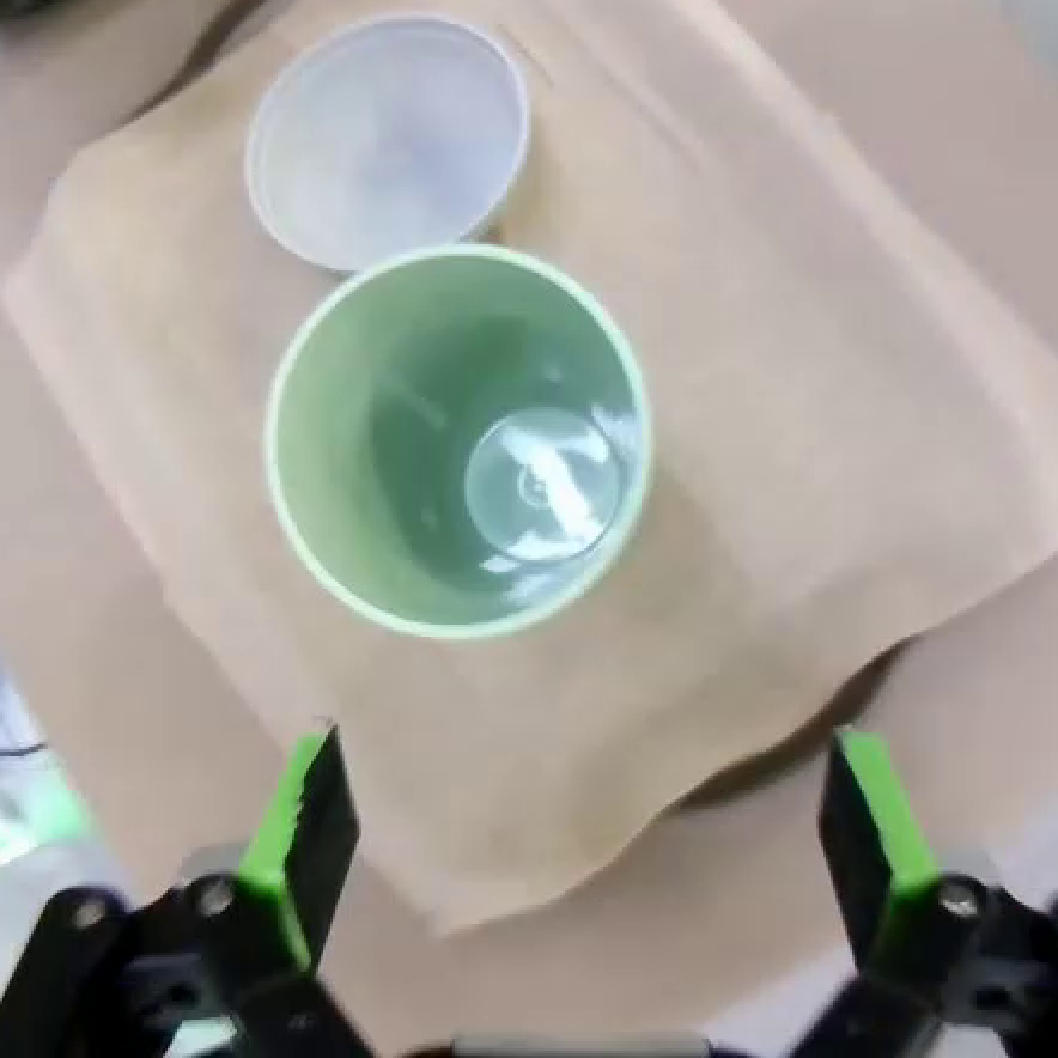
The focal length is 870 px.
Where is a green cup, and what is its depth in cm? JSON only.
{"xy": [458, 444], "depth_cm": 32.1}
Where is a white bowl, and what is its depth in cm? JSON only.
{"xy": [386, 137], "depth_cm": 32.8}
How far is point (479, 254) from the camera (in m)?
0.181
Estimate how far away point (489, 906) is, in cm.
34.1
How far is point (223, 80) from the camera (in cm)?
35.5
